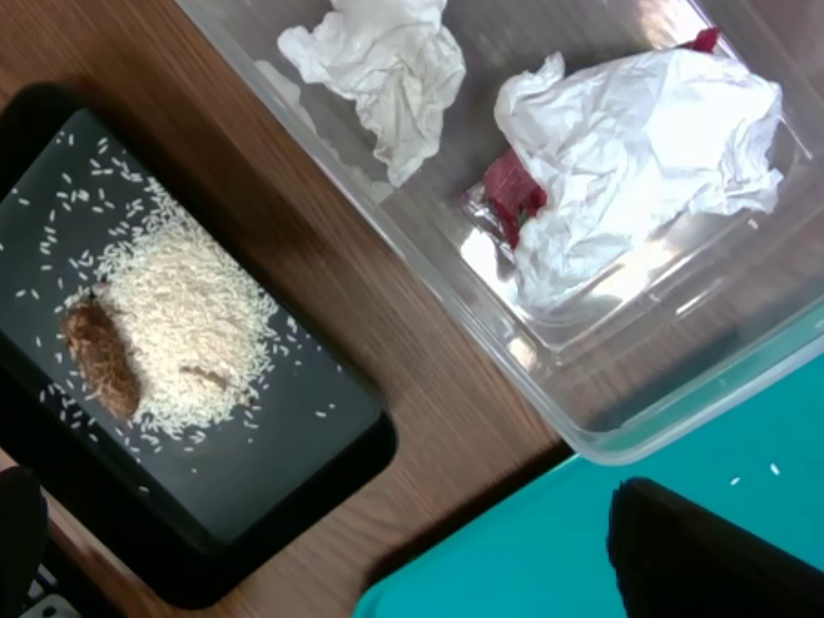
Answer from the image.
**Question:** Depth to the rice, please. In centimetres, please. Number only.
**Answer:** 34.8

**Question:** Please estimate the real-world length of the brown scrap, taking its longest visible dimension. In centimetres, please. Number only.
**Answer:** 7.2

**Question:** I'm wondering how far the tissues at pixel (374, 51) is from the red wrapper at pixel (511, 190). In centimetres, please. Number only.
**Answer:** 9.3

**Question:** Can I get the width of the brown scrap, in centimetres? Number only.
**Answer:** 2.8

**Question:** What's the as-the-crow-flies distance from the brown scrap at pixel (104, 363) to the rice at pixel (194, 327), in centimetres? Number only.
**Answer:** 5.6

